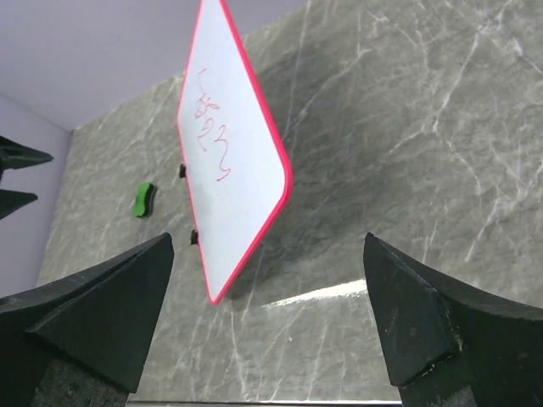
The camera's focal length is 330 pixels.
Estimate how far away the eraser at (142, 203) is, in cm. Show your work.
Real size ~ 7.3 cm
Endpoints: (140, 217), (147, 182)
Size in pixels = sqrt((147 - 140)**2 + (217 - 182)**2) = 36 px
Distance from the camera = focal length * real size / size in pixels = 330 * 7.3 / 36 = 66.9 cm
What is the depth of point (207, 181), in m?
0.504
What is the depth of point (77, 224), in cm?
80.3
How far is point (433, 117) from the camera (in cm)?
45.4
